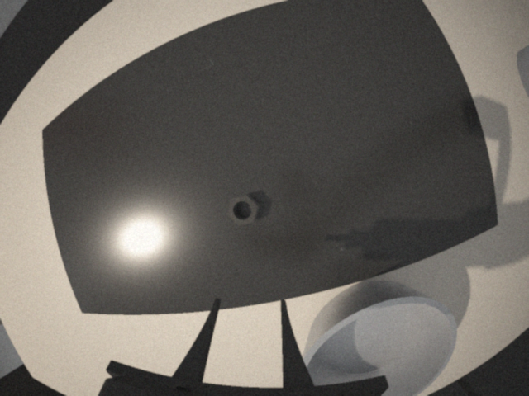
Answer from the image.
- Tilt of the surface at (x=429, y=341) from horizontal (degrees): 79
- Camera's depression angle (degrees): 82
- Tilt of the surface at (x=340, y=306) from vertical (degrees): 10
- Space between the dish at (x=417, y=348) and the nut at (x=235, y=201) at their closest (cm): 8
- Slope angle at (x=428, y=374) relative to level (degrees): 81
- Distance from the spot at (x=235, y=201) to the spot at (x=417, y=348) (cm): 20
